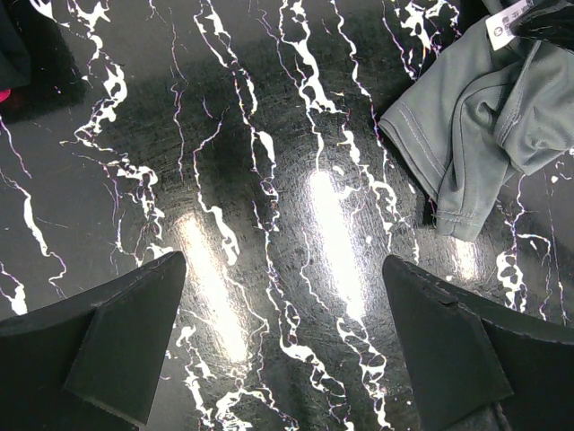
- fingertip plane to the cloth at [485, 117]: 16.8 centimeters
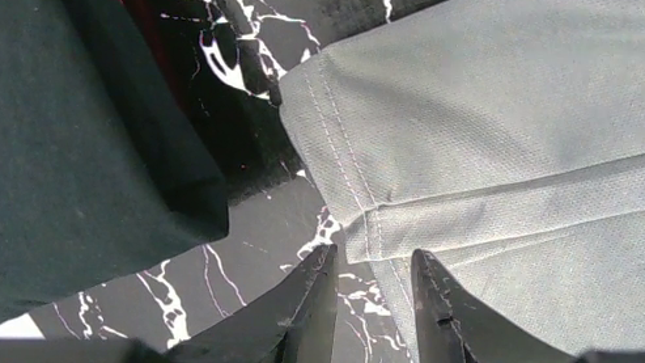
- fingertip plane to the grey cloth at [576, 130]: 6.2 centimeters
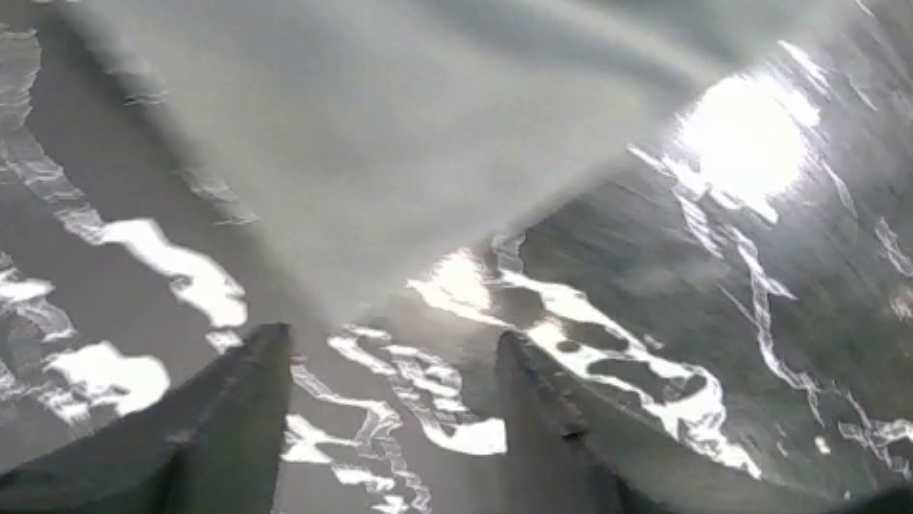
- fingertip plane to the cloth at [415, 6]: 12.5 centimeters
